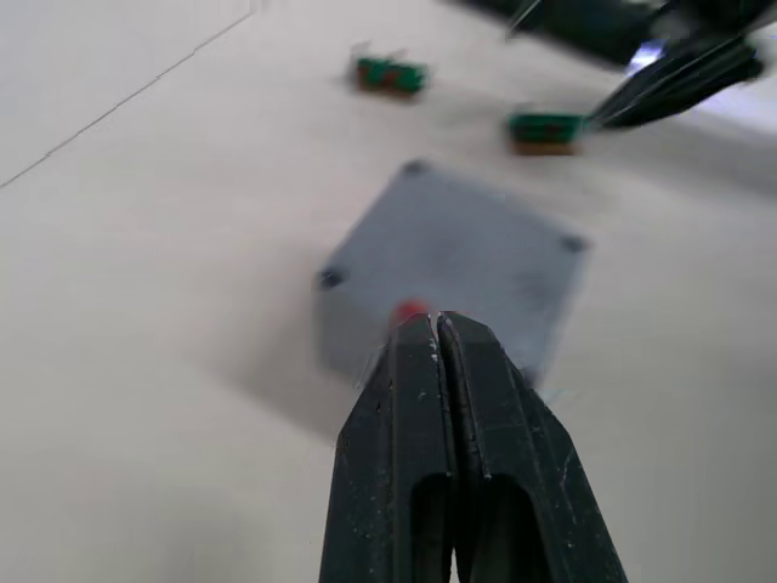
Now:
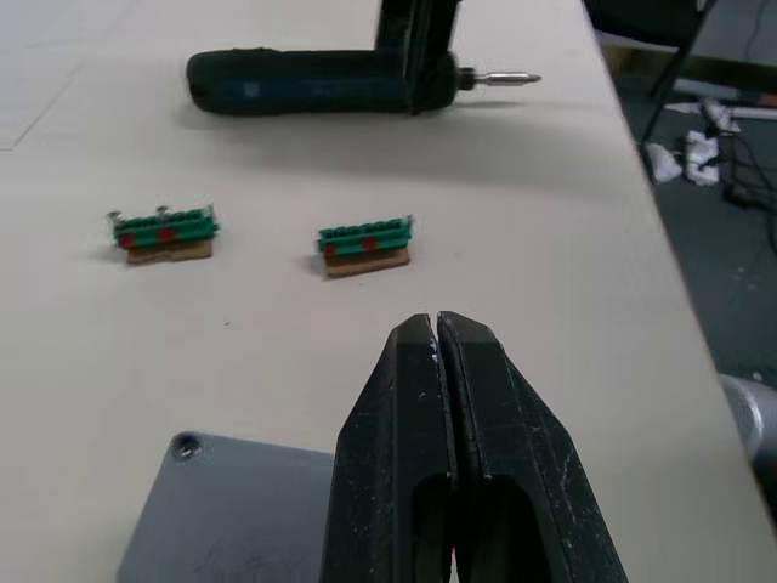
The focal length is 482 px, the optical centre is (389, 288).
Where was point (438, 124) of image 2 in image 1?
[628, 66]
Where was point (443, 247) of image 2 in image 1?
[610, 155]
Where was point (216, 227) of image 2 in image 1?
[425, 85]
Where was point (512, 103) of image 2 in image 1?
hidden
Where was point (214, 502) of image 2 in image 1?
[437, 205]
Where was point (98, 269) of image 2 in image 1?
[332, 90]
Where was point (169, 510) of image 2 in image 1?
[406, 199]
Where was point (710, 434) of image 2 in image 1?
out of view
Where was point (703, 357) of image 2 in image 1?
out of view
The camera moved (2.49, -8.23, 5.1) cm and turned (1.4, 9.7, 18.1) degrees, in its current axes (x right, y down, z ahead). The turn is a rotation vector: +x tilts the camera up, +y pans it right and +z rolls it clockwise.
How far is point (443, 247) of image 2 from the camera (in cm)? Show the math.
In image 1: (610, 155)
Lens distortion: small
Corrected for the turn = (610, 155) rotated by (-1.4, -9.7, -18.1) degrees = (471, 128)
Parallax in y = 128 - 247 = -119 px
Pixels from centre = 128 - 288 = -160 px
Depth = (focal length * move down - pixels from centre * move ahead) / parallax = (482 * (-8.23) - (-160) * 5.1) / (-119) = (-3966.86 - (-816)) / (-119) = -3150.86 / (-119) = 26.5 cm
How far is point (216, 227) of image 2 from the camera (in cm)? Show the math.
In image 1: (425, 85)
Lens distortion: small
Corrected for the turn = (425, 85) rotated by (-1.4, -9.7, -18.1) degrees = (281, 108)
Parallax in y = 108 - 227 = -119 px
Pixels from centre = 108 - 288 = -180 px
Depth = (focal length * move down - pixels from centre * move ahead) / parallax = (482 * (-8.23) - (-180) * 5.1) / (-119) = (-3966.86 - (-918)) / (-119) = -3048.86 / (-119) = 25.6 cm
